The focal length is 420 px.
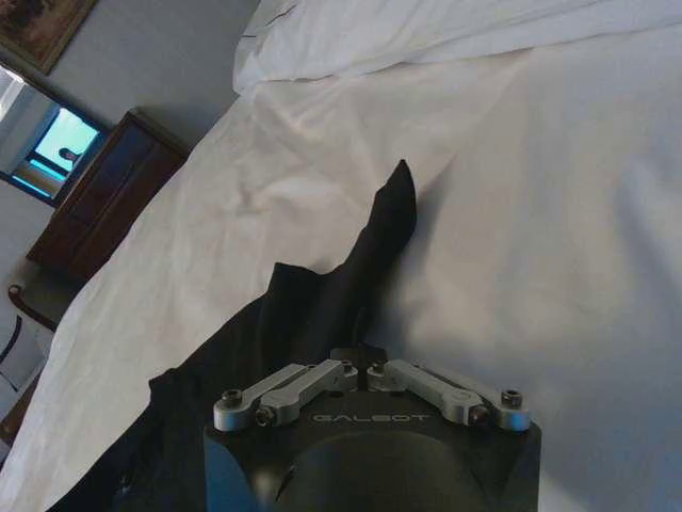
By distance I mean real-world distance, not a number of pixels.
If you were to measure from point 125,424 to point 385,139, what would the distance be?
0.414 meters

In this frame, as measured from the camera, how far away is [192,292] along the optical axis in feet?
1.720

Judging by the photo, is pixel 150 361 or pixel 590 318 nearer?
pixel 590 318

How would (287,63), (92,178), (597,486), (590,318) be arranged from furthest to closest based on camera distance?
1. (92,178)
2. (287,63)
3. (590,318)
4. (597,486)

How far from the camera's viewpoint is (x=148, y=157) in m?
2.635

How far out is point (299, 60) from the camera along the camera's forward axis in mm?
633

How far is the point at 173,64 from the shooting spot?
2.900 m

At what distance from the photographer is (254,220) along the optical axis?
50.4 cm

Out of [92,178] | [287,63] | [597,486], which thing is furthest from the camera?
[92,178]

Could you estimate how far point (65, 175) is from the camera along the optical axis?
2.910 meters

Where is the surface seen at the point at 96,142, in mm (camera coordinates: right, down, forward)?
(-1676, -817, 2896)

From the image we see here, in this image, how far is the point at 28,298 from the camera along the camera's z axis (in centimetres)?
253.0

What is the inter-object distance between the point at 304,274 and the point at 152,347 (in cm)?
29.9

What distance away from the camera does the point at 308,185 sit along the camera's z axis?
44.8 centimetres

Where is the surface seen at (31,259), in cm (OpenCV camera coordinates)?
(-193.7, 0.5, 263.0)

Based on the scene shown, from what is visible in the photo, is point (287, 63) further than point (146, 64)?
No

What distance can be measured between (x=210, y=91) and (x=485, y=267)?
3.240 meters

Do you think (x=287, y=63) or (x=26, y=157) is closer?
(x=287, y=63)

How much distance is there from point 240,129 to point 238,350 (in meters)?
0.591

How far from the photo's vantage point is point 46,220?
9.816 ft

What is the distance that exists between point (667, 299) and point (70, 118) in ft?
11.182

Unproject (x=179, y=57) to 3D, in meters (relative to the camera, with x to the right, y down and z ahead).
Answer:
(-1.093, -1.414, 2.896)

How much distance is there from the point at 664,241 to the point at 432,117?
0.700 ft
